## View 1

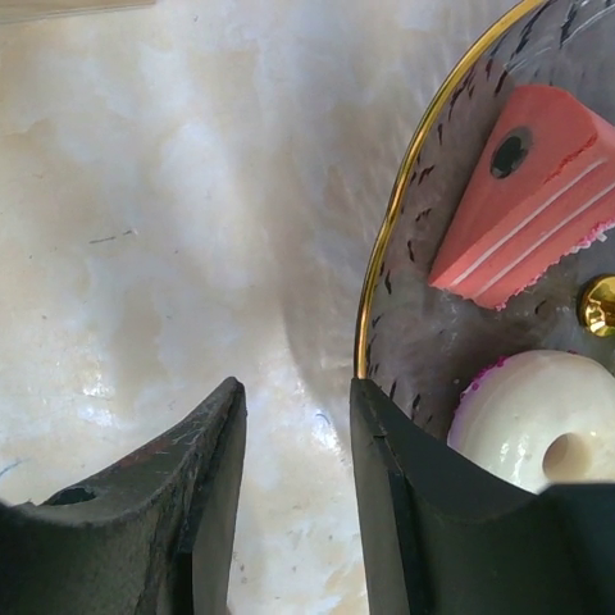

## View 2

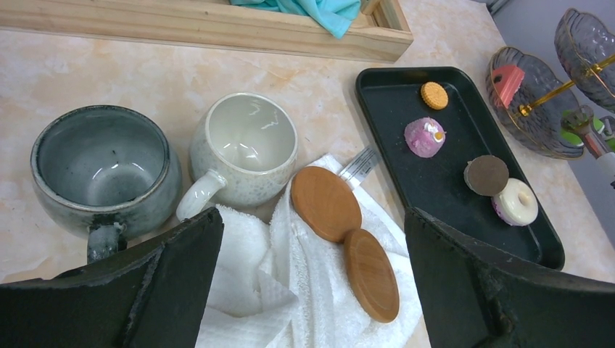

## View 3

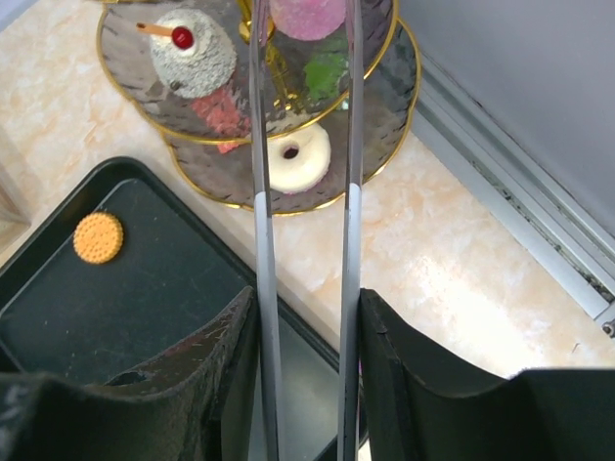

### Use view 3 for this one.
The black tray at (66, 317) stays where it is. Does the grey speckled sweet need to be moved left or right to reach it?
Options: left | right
left

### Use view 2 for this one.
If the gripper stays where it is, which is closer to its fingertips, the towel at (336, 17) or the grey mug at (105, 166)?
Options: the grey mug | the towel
the grey mug

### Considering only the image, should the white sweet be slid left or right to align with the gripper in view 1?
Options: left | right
left

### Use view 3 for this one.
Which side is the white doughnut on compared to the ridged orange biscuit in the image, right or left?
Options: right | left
right

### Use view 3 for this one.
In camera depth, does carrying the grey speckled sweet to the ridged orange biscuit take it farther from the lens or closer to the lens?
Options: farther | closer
farther

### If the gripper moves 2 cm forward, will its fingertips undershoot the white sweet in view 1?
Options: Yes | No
No

